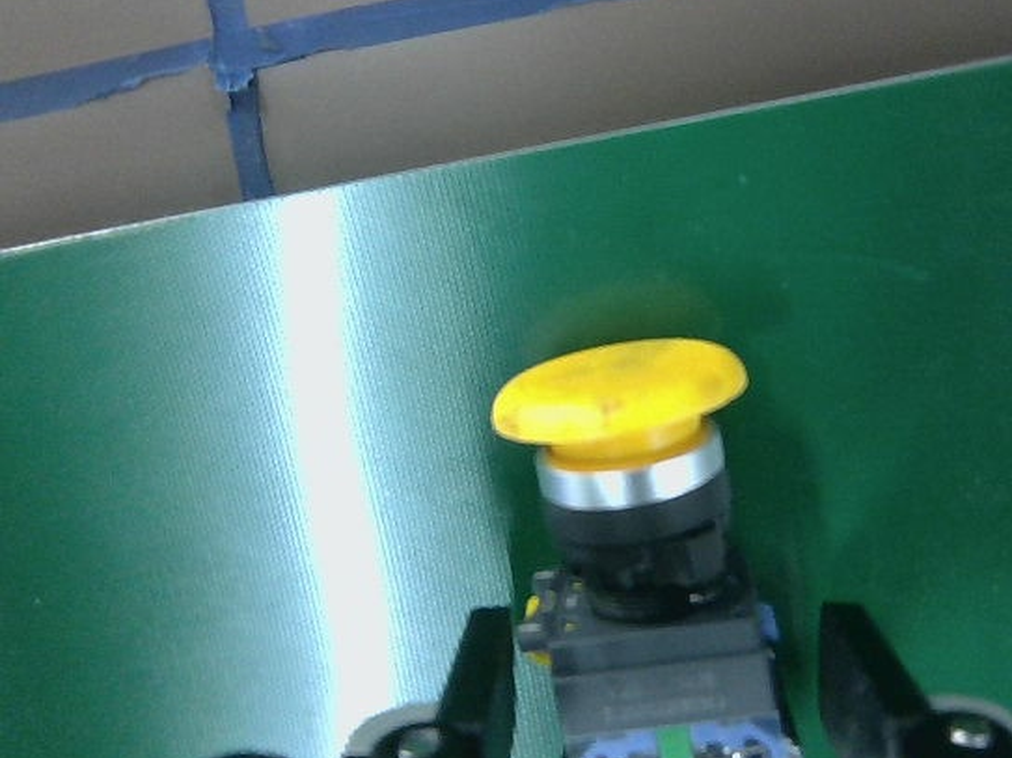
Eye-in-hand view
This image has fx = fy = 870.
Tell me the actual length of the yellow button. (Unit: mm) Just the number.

42

